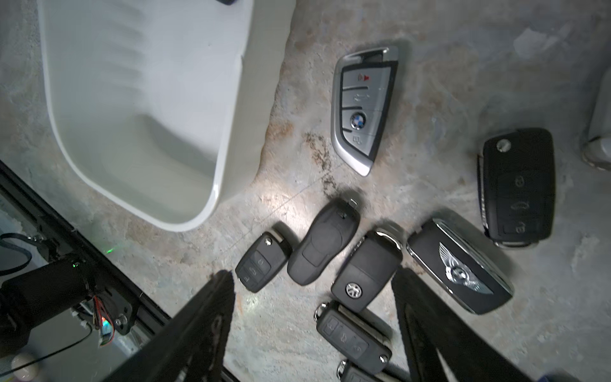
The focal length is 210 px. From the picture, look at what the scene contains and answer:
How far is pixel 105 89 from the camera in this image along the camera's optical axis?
0.647ft

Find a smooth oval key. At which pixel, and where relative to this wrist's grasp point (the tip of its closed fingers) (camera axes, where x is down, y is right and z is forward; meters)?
[322, 246], offset (-0.011, 0.011, 0.069)

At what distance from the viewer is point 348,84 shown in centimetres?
14.5

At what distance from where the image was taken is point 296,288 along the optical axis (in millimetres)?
197

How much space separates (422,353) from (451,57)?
0.16 m

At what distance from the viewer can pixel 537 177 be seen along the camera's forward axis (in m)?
0.12

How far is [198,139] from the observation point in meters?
0.20

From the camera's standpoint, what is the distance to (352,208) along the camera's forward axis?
0.16 meters

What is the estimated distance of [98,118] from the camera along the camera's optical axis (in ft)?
0.64

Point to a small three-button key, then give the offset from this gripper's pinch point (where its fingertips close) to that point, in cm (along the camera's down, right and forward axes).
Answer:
(259, 265), offset (1.1, -4.3, 9.4)

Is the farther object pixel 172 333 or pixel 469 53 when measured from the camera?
pixel 469 53

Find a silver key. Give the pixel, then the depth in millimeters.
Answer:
[363, 109], 144 millimeters

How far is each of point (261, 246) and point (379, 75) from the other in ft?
0.49

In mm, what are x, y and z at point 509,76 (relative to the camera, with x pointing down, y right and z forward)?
(-64, 123, 131)

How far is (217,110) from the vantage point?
193mm

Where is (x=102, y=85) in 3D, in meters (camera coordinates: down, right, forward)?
(-0.088, -0.187, 0.195)

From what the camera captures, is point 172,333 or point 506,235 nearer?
point 172,333

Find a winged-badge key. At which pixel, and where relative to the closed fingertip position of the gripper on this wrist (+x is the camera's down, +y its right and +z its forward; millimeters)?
(459, 267), offset (-3, 98, 45)

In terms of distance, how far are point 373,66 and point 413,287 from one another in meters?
0.12

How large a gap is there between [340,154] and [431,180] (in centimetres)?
6.5

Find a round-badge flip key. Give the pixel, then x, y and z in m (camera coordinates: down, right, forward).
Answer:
(363, 274), at (0.060, 0.042, 0.161)

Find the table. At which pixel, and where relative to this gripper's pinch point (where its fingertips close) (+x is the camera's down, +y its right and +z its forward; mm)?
(429, 83), offset (-117, 80, 48)
